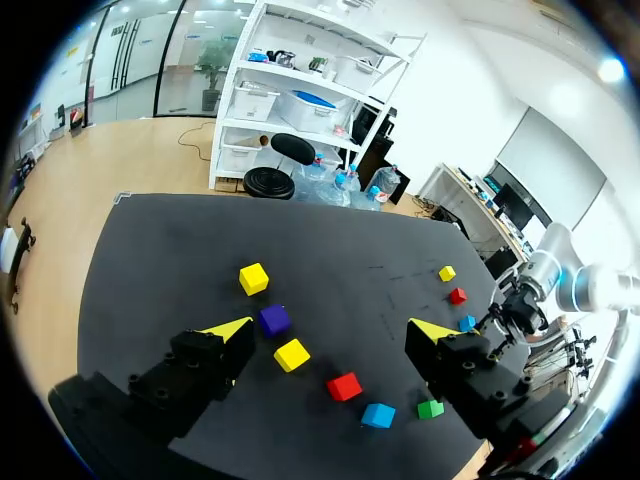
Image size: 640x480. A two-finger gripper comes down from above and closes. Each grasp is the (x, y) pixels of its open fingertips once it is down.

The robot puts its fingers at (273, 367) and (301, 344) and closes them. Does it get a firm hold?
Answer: Yes

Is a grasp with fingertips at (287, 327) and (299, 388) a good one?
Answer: No

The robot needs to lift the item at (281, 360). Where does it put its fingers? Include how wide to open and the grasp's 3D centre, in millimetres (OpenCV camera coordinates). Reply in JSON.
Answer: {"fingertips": [[273, 368], [304, 346]], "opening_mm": 54, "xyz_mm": [-51, 144, 237]}

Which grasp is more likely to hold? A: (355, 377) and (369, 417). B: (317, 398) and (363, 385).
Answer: B

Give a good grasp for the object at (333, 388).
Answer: [[329, 370], [351, 404]]

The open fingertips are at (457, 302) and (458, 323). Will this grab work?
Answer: No

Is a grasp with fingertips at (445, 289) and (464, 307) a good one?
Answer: Yes

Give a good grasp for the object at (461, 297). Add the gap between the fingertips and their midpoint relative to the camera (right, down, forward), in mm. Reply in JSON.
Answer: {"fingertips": [[449, 288], [461, 307]], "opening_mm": 61, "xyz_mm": [324, 139, 463]}

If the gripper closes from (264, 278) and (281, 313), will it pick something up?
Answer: No

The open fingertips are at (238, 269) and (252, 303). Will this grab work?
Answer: Yes

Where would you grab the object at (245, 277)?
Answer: [[241, 266], [267, 299]]

